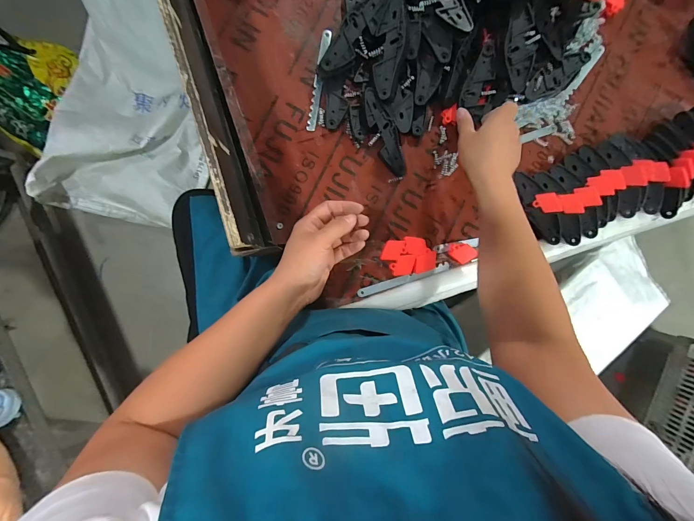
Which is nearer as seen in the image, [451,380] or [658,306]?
[451,380]

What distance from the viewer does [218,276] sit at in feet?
1.56

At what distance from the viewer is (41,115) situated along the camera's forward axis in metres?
0.99

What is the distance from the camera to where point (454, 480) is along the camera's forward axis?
6.80 inches

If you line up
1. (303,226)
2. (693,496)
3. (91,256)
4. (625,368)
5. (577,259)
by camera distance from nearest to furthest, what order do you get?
(693,496)
(303,226)
(577,259)
(91,256)
(625,368)

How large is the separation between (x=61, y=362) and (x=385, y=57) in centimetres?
149.6

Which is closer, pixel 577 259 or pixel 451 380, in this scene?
pixel 451 380

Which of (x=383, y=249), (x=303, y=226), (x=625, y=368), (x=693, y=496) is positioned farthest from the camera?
(x=625, y=368)

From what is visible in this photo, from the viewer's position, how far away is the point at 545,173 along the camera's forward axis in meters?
0.49

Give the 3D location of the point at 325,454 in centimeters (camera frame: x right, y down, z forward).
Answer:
(-1.3, 11.2, 17.8)

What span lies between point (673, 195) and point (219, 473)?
0.72 meters

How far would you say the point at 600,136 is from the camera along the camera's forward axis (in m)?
0.52

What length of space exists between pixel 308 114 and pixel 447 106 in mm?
213

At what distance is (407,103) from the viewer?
45.5cm

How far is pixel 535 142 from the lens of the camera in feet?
1.64

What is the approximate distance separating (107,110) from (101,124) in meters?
0.06

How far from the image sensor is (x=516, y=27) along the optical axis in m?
0.44

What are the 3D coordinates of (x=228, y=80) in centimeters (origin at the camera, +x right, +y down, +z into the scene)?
(-17.0, -25.8, 44.3)

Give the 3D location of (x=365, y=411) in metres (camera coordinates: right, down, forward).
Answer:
(0.012, 0.102, 0.208)

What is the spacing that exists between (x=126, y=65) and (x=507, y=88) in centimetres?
116.0

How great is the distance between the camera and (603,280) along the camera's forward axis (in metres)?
0.79

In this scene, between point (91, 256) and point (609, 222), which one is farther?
point (91, 256)

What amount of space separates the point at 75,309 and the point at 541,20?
1450mm
